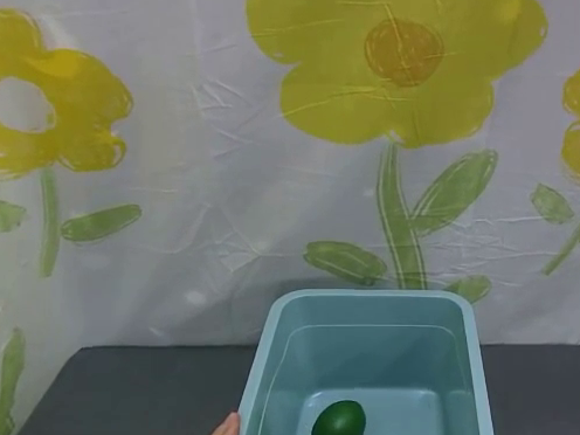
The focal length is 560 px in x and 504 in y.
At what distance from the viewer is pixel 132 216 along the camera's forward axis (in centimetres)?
71.4

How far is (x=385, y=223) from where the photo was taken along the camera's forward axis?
26.59 inches

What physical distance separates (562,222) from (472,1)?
317 millimetres

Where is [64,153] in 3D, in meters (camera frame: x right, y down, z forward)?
(-0.220, -0.072, 0.659)

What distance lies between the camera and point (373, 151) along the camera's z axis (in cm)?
60.0

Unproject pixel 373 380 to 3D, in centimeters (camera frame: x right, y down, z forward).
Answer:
(10.7, 23.7, 73.0)

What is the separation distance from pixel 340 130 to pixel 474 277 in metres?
0.292

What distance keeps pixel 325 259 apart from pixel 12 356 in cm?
35.7

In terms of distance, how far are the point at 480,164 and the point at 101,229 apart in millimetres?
445

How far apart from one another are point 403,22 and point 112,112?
304mm

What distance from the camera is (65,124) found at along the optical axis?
2.084 ft

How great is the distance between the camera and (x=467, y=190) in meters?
0.646

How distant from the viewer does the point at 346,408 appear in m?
0.666

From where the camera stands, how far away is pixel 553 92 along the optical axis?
0.546 meters

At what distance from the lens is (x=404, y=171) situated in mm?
624

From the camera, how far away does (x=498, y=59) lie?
0.526 m

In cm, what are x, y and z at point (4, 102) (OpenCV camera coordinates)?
(-25.7, -11.9, 62.4)
